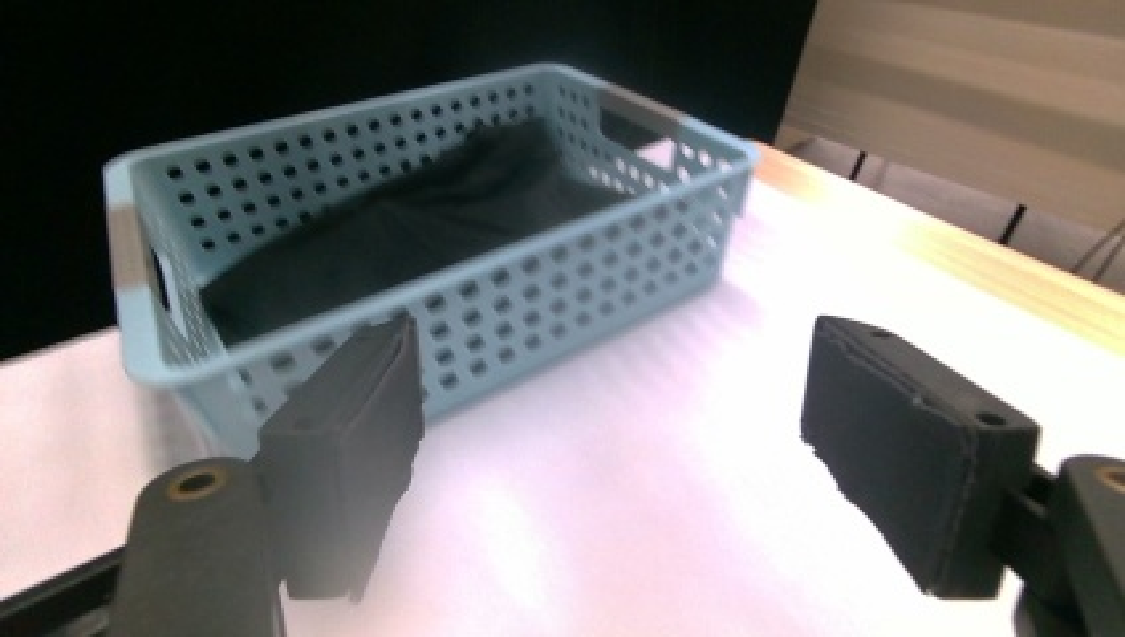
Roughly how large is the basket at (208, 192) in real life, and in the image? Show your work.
Physical span ≈ 27.5 cm
Edge pixels: (121, 319), (746, 184)
Span in the image = sqrt((746 - 121)^2 + (319 - 184)^2) = 639 px
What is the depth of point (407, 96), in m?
0.377
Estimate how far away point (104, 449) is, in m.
0.264
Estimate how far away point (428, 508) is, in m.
0.238
